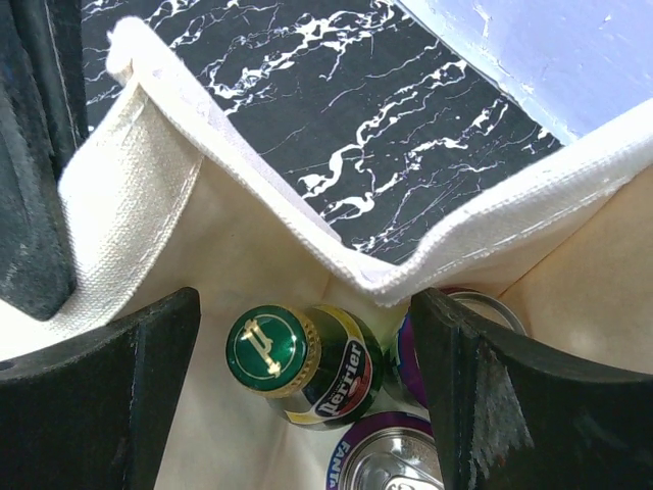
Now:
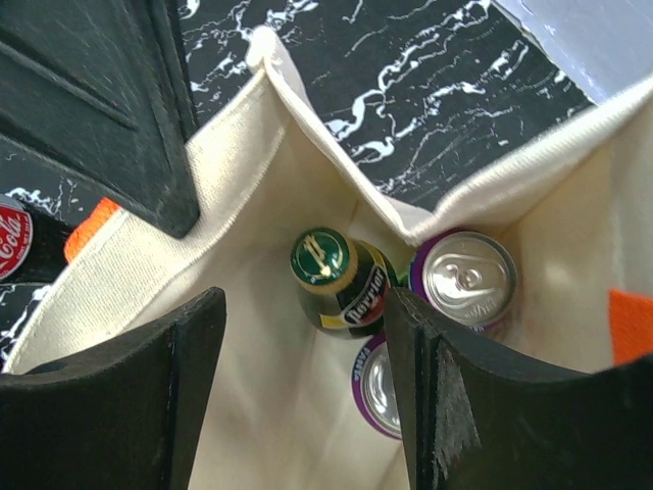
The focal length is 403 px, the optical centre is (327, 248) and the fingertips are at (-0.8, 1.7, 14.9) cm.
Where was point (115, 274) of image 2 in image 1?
out of view
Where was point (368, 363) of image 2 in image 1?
[348, 464]
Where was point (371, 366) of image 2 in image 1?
[351, 468]
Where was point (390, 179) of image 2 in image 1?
[371, 236]
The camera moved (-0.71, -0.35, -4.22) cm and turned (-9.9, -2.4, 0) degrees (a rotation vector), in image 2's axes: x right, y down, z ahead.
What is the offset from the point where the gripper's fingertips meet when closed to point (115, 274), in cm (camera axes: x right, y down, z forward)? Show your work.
Same point in image 1: out of view, so can't triangulate
Depth by eye: about 13.0 cm
Right of the camera = (x - centre x) * depth / focal length = (115 - 327) * 13.0 / 403 = -6.8 cm
Down from the camera = (y - centre y) * depth / focal length = (274 - 248) * 13.0 / 403 = 0.8 cm
Offset = (right, down, depth) - fingertips = (-6.8, 0.8, 13.0) - (-0.8, 1.7, 14.9) = (-6.0, -0.9, -1.9) cm
Would closing now pinch that exact spot? no
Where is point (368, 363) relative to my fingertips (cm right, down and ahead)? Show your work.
Same point in image 1: (348, 464)
Lens distortion: small
Corrected for the turn = (348, 464) rotated by (9.9, 2.4, 0) degrees = (363, 382)
Parallax in y = 382 - 363 = 19 px
Pixels from centre = 382 - 248 = 134 px
Depth = (focal length * move down - pixels from centre * move ahead) / parallax = (403 * (-0.35) - 134 * (-4.22)) / 19 = (-141.05 - (-565.48)) / 19 = 424.43 / 19 = 22.3 cm
Right of the camera = (x - centre x) * depth / focal length = (368 - 327) * 22.3 / 403 = 2.3 cm
Down from the camera = (y - centre y) * depth / focal length = (363 - 248) * 22.3 / 403 = 6.4 cm
Offset = (right, down, depth) - fingertips = (2.3, 6.4, 22.3) - (-0.8, 1.7, 14.9) = (3.1, 4.7, 7.4) cm
Would closing now pinch that exact spot? no
